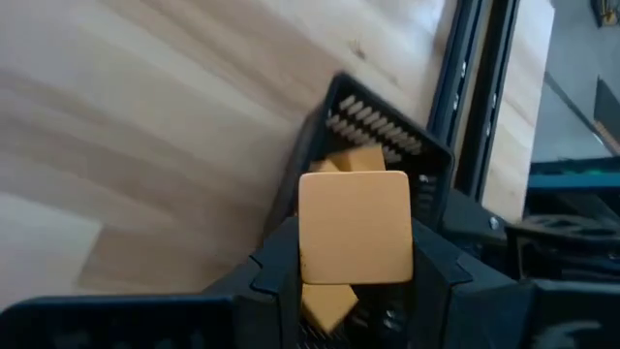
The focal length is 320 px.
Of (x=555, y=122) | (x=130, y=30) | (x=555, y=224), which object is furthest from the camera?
(x=555, y=122)

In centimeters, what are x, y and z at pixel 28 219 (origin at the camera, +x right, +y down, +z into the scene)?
(-13.5, 2.1, 14.6)

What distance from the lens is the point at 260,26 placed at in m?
0.212

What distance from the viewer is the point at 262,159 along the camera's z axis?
8.20 inches

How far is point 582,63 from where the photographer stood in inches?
106.17

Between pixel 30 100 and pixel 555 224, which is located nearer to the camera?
pixel 30 100

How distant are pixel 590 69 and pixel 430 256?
147.56 inches

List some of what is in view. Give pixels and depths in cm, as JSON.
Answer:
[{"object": "orange block", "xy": [356, 225], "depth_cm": 8.4}, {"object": "black bin", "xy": [380, 127], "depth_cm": 21.4}]

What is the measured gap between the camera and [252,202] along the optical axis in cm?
20.3

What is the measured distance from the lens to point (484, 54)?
0.336 meters

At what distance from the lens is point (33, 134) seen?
14.8cm

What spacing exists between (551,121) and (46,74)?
112.77 inches

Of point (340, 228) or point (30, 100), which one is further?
point (30, 100)

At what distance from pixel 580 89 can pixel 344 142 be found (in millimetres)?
3341

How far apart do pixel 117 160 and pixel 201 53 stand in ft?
0.261

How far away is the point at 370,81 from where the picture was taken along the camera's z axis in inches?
10.31

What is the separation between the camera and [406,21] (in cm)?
28.8

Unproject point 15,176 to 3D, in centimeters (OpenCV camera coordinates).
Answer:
(-14.0, 0.1, 14.4)
